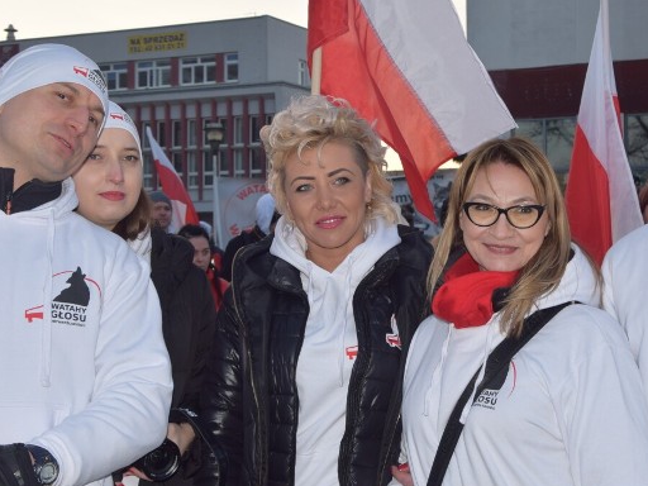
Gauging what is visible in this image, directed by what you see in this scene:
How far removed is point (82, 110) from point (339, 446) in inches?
56.9

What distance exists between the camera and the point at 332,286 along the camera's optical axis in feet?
13.1

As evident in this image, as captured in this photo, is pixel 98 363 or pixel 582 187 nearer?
pixel 98 363

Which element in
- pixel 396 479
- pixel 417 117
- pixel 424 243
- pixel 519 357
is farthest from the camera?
pixel 417 117

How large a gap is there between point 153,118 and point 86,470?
2713 inches

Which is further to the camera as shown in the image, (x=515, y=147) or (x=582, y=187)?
(x=582, y=187)

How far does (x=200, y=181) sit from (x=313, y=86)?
213ft

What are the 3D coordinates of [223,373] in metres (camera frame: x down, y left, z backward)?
(0.48, 0.37, -3.92)

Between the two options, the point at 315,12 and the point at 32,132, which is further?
the point at 315,12

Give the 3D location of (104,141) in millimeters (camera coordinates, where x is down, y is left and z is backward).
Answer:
(-413, 887, -4359)

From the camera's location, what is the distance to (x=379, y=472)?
372 cm

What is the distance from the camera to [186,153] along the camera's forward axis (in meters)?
69.6

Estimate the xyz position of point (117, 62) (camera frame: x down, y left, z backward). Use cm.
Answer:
(-1185, 1356, -7051)

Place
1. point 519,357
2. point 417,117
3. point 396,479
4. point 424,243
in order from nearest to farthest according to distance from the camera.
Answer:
point 519,357
point 396,479
point 424,243
point 417,117

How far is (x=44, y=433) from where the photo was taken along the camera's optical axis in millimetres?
2925

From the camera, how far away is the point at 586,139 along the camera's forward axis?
6.46 m

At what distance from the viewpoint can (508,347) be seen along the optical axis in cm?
293

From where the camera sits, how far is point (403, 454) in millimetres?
3486

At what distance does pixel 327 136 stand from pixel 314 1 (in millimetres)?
2113

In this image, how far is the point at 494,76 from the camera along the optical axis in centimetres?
2031

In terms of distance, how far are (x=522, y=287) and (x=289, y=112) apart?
149 centimetres

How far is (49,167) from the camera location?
3.30 m

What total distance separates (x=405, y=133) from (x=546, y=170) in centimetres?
258
